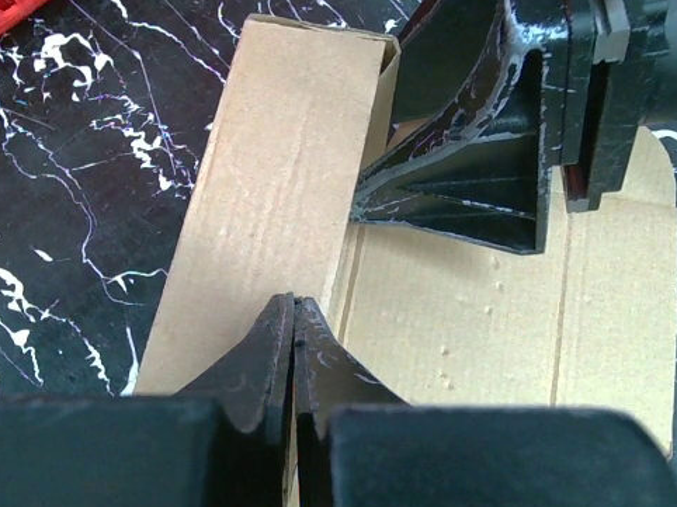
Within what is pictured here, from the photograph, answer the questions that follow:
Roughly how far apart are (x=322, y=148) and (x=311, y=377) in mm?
94

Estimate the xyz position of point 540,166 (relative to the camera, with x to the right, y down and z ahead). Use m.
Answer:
(0.057, -0.025, 0.158)

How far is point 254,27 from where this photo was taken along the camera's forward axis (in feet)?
0.589

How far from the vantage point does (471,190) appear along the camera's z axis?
188 mm

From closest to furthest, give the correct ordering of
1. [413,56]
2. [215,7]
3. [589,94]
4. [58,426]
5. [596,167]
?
[58,426]
[589,94]
[596,167]
[413,56]
[215,7]

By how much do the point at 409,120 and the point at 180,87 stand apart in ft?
0.398

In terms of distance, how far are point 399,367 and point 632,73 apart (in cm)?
14.3

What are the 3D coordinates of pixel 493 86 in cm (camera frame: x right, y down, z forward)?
(3.8, -4.1, 13.5)

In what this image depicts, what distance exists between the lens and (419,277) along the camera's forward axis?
242mm

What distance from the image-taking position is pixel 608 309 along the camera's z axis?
0.796ft

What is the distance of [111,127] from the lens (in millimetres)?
270

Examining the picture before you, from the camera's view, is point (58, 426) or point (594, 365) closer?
point (58, 426)

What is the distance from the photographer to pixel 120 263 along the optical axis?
0.251 m

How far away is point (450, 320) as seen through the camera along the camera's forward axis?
0.239 m

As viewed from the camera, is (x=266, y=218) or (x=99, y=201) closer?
(x=266, y=218)

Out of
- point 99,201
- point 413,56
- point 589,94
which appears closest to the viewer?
point 589,94

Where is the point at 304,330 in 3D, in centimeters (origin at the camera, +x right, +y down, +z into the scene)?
(-0.7, 1.6, 11.5)

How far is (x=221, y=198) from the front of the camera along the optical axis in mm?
165

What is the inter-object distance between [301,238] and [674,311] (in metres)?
0.179

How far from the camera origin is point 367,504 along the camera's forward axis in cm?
3.1

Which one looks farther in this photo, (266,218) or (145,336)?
(145,336)
